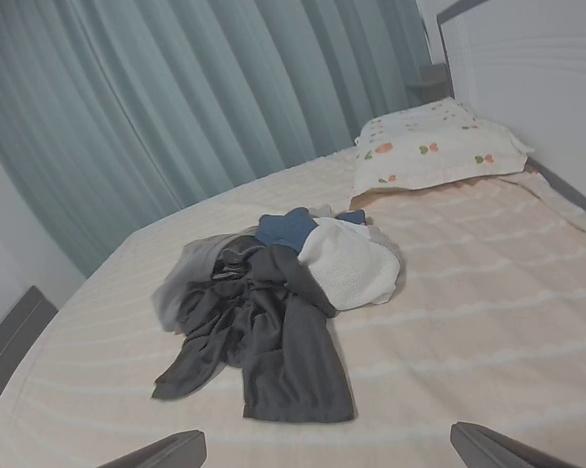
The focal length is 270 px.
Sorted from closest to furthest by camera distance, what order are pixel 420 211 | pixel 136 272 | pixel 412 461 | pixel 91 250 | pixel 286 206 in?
pixel 412 461, pixel 420 211, pixel 286 206, pixel 136 272, pixel 91 250

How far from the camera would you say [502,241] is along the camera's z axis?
0.364 meters

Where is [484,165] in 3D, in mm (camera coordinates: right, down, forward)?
(419, -173, 522)

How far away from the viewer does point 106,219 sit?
6.658ft

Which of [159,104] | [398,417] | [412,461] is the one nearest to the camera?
[412,461]

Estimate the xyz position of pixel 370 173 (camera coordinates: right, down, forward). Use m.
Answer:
(0.181, -0.149, 0.638)

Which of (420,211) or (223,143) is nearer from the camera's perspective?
(420,211)

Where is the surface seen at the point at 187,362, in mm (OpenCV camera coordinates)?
(-178, 203, 396)

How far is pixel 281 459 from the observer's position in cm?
22.1

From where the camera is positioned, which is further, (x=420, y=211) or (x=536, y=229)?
(x=420, y=211)

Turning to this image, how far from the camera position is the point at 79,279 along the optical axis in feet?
7.999

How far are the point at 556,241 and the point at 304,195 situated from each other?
67.4cm

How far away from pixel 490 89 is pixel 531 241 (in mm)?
540

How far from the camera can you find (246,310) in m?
0.434

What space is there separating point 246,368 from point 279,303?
0.387 feet

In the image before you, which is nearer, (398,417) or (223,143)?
(398,417)

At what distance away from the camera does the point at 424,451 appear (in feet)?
0.570

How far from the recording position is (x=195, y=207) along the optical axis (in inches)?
55.27

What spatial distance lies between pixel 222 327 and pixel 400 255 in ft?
1.055

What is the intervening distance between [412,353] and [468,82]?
3.068 feet

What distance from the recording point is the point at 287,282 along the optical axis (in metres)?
0.387

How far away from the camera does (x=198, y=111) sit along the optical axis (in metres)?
1.511

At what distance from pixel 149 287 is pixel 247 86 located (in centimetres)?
115.2
